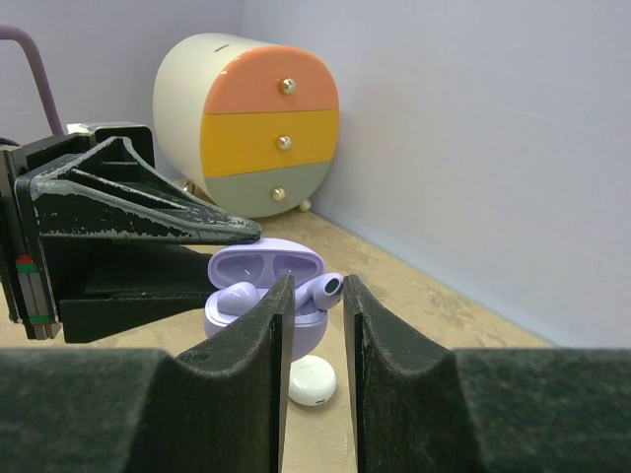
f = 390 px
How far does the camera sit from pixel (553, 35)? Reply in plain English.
It's about 407mm away.
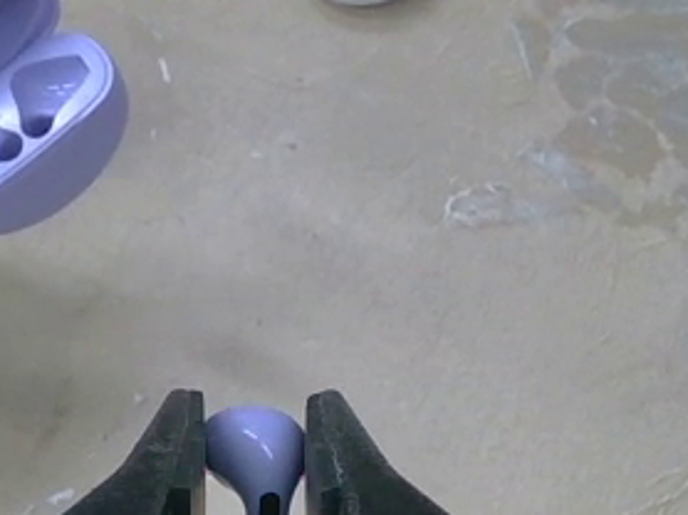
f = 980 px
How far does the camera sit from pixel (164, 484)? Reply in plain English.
It's about 102mm away.
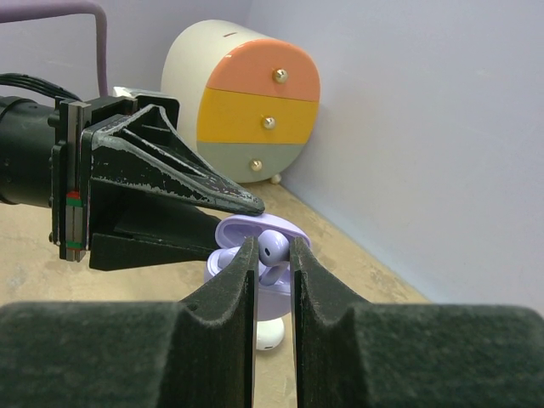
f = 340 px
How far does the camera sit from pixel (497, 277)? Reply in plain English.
It's about 453mm away.
